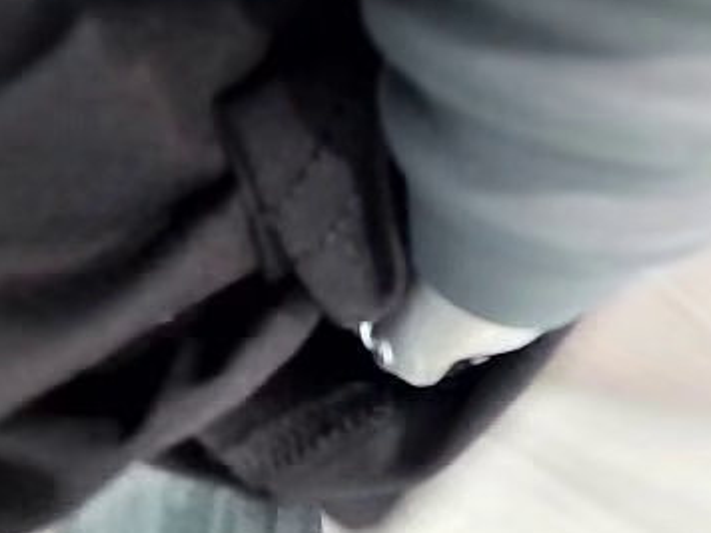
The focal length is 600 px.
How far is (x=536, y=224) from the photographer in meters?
0.077

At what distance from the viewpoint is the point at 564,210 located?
2.99 inches

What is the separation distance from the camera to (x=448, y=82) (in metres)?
0.067

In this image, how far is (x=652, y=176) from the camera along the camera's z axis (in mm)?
72

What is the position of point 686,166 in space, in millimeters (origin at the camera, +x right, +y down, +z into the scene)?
(36, -11, 71)

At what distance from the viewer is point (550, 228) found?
0.076 m

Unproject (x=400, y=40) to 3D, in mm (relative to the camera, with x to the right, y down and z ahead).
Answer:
(5, -25, 68)

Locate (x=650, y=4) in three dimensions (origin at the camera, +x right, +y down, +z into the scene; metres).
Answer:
(0.026, -0.024, 0.057)

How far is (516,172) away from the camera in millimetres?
73

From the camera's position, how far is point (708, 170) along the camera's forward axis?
2.87 inches

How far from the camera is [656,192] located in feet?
0.246

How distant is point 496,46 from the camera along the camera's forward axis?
6.4 centimetres
